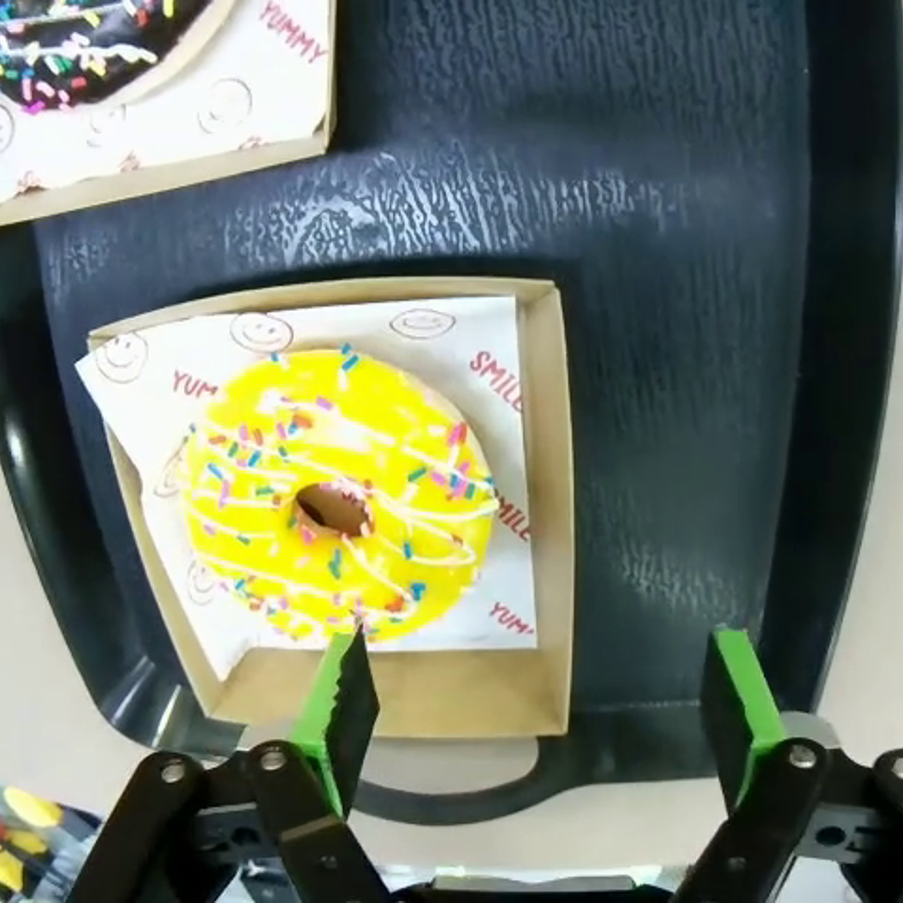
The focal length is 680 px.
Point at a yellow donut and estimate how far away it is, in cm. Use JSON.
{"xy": [337, 422], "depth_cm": 17.1}
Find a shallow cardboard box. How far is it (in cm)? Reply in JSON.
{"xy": [437, 695], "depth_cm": 22.2}
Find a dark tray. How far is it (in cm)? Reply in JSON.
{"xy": [687, 160], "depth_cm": 17.4}
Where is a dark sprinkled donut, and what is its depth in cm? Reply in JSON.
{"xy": [53, 55], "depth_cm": 12.4}
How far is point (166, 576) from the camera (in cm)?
19.8
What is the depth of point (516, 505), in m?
0.191
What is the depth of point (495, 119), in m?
0.170
